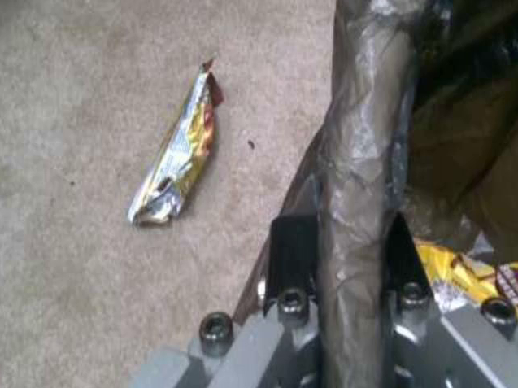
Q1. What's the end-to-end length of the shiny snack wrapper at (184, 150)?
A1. 18.6 cm

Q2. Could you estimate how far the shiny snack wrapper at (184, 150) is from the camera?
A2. 48.5 cm

